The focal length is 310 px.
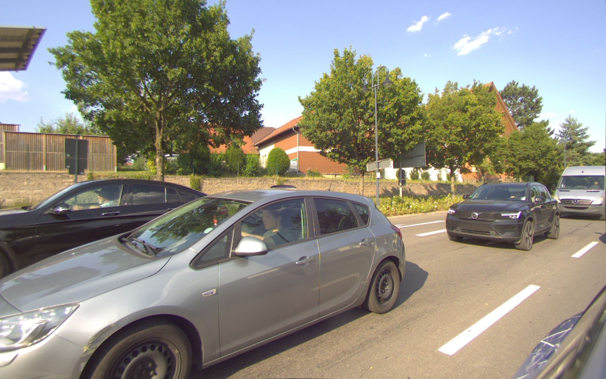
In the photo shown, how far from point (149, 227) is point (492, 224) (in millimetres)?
7324

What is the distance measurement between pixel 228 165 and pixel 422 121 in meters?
15.3

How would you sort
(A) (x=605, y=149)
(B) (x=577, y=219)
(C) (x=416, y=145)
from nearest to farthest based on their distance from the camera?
(B) (x=577, y=219), (C) (x=416, y=145), (A) (x=605, y=149)

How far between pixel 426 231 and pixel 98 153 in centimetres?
2261

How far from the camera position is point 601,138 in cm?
4358

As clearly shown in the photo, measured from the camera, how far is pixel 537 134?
27160 mm

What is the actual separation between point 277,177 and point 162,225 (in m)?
22.4

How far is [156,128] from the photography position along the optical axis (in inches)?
403

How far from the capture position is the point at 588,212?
14.5m

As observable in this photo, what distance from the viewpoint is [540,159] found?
27733 millimetres

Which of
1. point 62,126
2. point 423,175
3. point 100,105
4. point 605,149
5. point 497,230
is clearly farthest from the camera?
point 605,149

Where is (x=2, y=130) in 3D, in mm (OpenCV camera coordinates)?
(-19827, -3556, 20990)

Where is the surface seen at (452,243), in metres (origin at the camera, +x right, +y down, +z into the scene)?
(3.97, 1.42, 8.11)

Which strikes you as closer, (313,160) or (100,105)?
(100,105)

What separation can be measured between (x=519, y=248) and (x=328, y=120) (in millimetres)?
10607

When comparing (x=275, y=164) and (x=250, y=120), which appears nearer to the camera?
(x=250, y=120)

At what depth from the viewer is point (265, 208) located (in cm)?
292

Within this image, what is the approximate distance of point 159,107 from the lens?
31.2ft

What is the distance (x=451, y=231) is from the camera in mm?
8507

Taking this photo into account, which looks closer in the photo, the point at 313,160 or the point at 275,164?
the point at 275,164

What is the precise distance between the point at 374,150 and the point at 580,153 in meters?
42.5

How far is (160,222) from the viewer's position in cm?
342

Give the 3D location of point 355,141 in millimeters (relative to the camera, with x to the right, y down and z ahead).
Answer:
(3232, -2442, 17941)
